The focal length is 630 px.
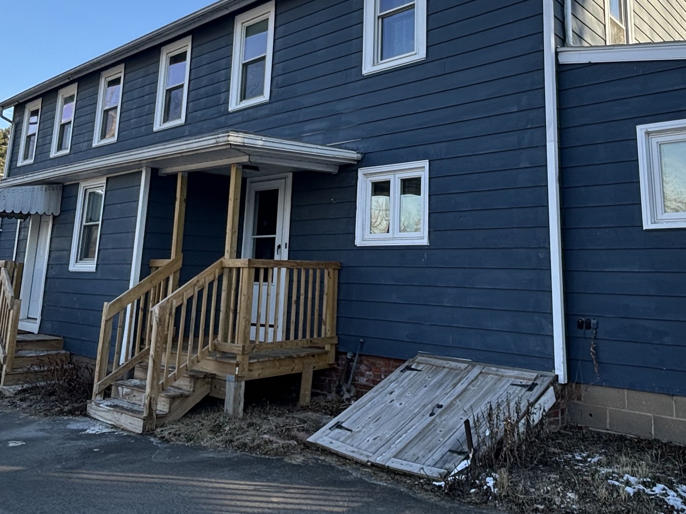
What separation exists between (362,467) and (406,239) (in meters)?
2.66

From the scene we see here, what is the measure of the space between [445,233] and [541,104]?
179 cm

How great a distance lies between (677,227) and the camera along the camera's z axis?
549 cm

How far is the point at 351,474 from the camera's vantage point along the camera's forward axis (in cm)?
566

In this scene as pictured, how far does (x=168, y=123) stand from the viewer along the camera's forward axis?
11.4m

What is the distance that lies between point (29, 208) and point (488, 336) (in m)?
8.58

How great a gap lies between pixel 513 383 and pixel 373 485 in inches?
68.2

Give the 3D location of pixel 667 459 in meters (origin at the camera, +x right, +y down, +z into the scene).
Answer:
(2.63, 1.59, 5.28)

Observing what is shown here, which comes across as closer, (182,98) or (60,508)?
(60,508)

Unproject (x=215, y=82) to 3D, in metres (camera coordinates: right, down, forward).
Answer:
(-2.14, -3.01, 10.51)

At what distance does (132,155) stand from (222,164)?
5.77 feet

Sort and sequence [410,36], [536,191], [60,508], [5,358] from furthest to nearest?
[5,358], [410,36], [536,191], [60,508]

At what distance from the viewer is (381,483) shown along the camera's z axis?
545 cm

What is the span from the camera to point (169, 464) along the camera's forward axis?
19.9ft

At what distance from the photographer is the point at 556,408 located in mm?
6037

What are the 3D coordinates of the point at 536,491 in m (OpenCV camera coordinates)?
(1.45, 1.68, 4.95)

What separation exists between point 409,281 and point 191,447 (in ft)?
9.28

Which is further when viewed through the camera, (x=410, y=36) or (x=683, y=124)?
(x=410, y=36)

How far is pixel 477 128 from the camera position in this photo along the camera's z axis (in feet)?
22.3

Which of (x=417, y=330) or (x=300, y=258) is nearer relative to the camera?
(x=417, y=330)

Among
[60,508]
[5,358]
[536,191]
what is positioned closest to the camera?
[60,508]

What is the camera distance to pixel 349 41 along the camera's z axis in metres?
8.28

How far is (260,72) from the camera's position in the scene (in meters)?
9.80
